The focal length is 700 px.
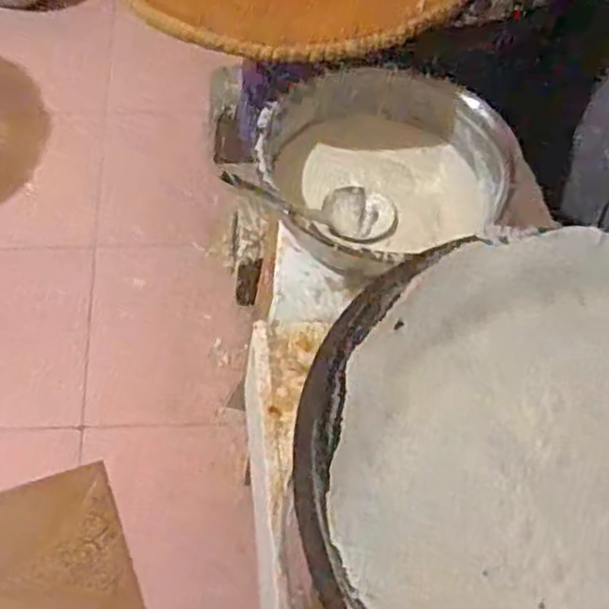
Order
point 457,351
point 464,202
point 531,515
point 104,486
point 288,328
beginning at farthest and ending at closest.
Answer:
point 104,486, point 464,202, point 288,328, point 457,351, point 531,515

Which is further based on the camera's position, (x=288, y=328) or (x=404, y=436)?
(x=288, y=328)

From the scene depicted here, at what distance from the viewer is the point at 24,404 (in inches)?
62.04

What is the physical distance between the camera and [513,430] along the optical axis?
0.628 metres

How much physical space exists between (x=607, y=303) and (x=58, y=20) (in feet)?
7.911

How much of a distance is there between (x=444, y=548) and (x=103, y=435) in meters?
1.143

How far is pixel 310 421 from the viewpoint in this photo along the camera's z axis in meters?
0.631

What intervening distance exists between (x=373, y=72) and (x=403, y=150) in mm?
135

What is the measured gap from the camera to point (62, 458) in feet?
4.968

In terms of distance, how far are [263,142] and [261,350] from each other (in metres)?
0.310

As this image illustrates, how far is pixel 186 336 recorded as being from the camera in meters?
1.667

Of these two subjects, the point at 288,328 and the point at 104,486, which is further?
the point at 104,486

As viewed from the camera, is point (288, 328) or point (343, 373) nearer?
point (343, 373)

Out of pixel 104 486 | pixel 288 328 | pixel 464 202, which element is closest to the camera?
pixel 288 328

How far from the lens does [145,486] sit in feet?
4.987

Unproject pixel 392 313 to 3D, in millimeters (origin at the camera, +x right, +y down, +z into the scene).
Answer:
(77, 9, 654)

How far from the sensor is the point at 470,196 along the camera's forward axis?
3.716 feet

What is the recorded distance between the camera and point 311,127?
46.86 inches

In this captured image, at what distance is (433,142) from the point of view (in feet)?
3.898

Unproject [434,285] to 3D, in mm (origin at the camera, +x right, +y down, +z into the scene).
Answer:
(117, -17, 676)

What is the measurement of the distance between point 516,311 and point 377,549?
0.884 feet

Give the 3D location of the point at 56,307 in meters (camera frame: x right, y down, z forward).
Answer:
(-0.630, 0.008, 1.697)

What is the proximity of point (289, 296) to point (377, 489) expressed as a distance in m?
0.505
